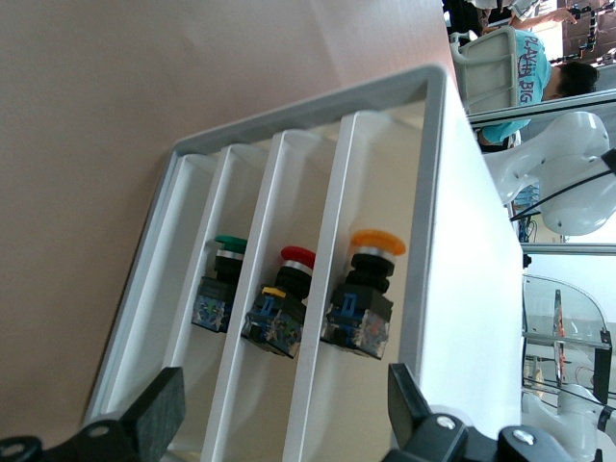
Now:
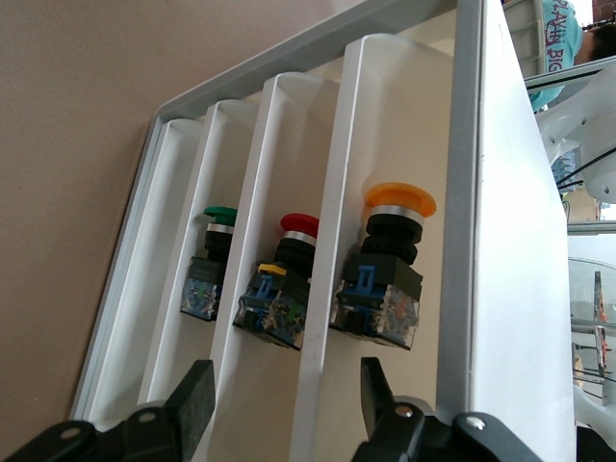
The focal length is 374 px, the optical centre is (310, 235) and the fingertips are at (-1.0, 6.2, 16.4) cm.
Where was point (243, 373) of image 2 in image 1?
[248, 376]
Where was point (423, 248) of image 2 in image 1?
[394, 280]
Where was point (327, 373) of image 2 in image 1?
[317, 377]
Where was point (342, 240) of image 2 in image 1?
[332, 272]
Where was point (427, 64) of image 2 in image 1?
[403, 133]
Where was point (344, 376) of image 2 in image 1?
[330, 380]
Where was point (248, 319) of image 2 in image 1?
[253, 331]
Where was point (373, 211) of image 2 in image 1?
[357, 250]
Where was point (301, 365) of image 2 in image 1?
[297, 370]
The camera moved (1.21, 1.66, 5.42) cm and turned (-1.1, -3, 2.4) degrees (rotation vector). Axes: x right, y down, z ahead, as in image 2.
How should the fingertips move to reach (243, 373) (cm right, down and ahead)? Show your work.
Match in image 1: (248, 376)
Lens distortion: small
With the camera's turn undone = (248, 376) rotated by (1.1, 3, -2.4) degrees = (274, 369)
Disparity in x = 274 − 243 = 31 px
Pixels from centre = 274 − 310 = -36 px
Depth = (focal length × move right − pixels from centre × move ahead) ÷ disparity = (374 × 1.21 − (-36) × 5.42) ÷ 31 = (452.54 − (-195.12)) ÷ 31 = 647.66 ÷ 31 = 20.9 cm
Right of the camera = (x − centre x) × depth ÷ focal length = (243 − 310) × 20.9 ÷ 374 = -3.7 cm
Down from the camera = (y − centre y) × depth ÷ focal length = (373 − 235) × 20.9 ÷ 374 = 7.7 cm
From the fingertips = (right, down, depth) − fingertips = (-3.7, 7.7, 20.9) − (-1.0, 6.2, 16.4) = (-2.7, 1.5, 4.5) cm
Between the fingers? no
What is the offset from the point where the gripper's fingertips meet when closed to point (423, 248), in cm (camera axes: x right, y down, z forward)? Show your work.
Match in image 1: (394, 280)
Lens distortion: small
With the camera's turn undone = (394, 280) rotated by (1.1, 3, -2.4) degrees = (416, 269)
Disparity in y = 269 − 248 = 21 px
Pixels from centre = 269 − 235 = 34 px
Depth = (focal length × move down − pixels from centre × move ahead) ÷ disparity = (374 × 1.66 − 34 × 5.42) ÷ 21 = (620.84 − 184.28) ÷ 21 = 436.56 ÷ 21 = 20.8 cm
Right of the camera = (x − centre x) × depth ÷ focal length = (423 − 310) × 20.8 ÷ 374 = 6.3 cm
Down from the camera = (y − centre y) × depth ÷ focal length = (248 − 235) × 20.8 ÷ 374 = 0.7 cm
From the fingertips = (right, down, depth) − fingertips = (6.3, 0.7, 20.8) − (-1.0, 6.2, 16.4) = (7.3, -5.5, 4.4) cm
Between the fingers? no
